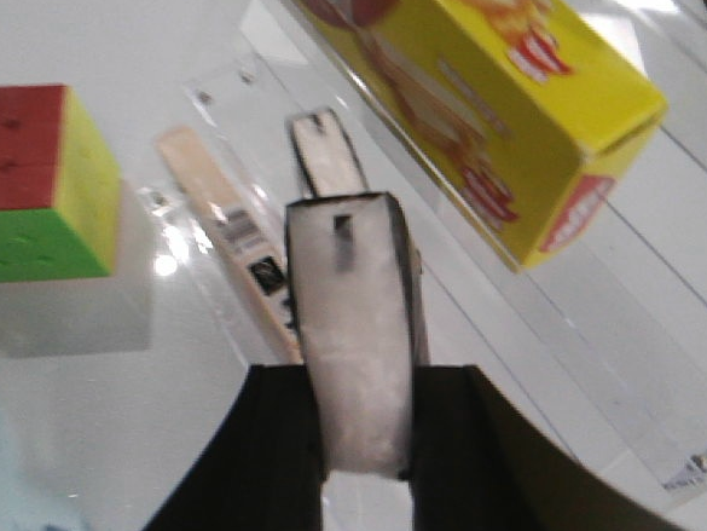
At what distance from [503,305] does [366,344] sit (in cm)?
32.7

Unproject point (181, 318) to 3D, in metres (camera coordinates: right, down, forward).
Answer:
(-0.114, 0.035, 0.398)

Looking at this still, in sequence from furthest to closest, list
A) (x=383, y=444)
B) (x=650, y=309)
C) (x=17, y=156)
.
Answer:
(x=650, y=309) → (x=17, y=156) → (x=383, y=444)

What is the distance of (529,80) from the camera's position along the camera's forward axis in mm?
192

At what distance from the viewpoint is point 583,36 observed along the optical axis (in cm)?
19.8

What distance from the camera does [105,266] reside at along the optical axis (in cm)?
39.8

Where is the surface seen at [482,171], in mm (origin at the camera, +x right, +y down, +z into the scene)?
(51, -37, 236)

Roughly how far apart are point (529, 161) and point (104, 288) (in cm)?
30.7

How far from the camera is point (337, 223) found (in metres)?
0.10

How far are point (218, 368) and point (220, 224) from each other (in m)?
0.11

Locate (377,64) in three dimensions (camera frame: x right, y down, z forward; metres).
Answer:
(0.011, -0.089, 0.263)

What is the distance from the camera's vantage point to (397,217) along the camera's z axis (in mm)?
105

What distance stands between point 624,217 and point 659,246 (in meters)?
0.03

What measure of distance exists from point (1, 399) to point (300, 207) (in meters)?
0.35

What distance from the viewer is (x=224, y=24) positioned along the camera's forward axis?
50.5cm

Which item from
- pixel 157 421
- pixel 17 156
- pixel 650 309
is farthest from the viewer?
pixel 650 309

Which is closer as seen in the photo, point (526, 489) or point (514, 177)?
point (526, 489)

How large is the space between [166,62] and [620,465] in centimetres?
44.6

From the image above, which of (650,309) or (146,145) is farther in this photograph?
(146,145)

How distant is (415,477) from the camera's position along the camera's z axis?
88 mm

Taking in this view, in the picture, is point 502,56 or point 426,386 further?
point 502,56

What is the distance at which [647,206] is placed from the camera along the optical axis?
454 millimetres

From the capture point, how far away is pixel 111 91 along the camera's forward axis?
0.47 m
